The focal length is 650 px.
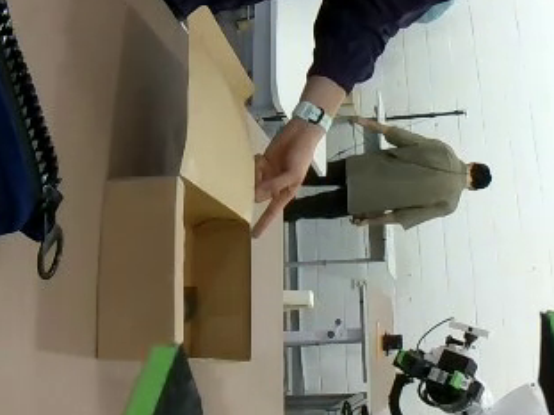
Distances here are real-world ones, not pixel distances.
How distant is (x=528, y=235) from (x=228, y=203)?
372.5 centimetres

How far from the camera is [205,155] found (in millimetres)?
699

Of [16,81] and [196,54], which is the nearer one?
[16,81]

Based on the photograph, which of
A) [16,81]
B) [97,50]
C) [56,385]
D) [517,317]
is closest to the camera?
[16,81]

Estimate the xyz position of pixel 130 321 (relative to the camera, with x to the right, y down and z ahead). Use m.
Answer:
(-0.143, 0.111, 0.614)

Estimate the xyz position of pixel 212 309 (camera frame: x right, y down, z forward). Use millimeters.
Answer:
(-85, 132, 833)

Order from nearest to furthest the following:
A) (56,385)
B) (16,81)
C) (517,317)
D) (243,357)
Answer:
(16,81) → (56,385) → (243,357) → (517,317)

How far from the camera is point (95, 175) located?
633 mm

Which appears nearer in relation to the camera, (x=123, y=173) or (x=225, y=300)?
(x=123, y=173)

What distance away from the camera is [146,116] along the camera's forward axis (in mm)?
756

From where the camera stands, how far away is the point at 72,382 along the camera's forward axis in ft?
1.859

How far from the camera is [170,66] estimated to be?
82.5cm

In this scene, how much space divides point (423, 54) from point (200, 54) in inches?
161.26

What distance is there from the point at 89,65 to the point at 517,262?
3.902m

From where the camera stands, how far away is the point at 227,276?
33.28 inches

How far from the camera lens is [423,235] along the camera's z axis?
168.98 inches

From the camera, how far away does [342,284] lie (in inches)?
161.18

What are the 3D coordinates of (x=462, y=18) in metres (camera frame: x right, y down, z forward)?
(1.354, -1.392, 4.474)

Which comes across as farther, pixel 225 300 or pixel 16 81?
pixel 225 300

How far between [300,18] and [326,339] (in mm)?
1568

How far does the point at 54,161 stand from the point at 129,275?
0.235 m

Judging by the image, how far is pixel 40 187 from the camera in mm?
394

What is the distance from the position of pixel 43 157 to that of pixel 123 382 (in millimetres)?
341
